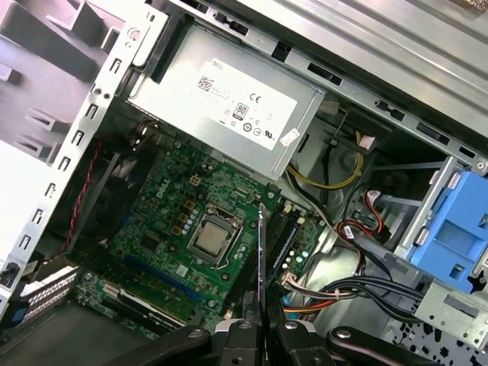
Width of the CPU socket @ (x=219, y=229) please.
~0.049 m

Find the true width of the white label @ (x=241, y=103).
~0.042 m

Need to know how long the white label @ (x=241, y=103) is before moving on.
~0.076 m

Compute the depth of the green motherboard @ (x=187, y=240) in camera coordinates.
~0.379 m

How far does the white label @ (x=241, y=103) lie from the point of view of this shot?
~0.232 m

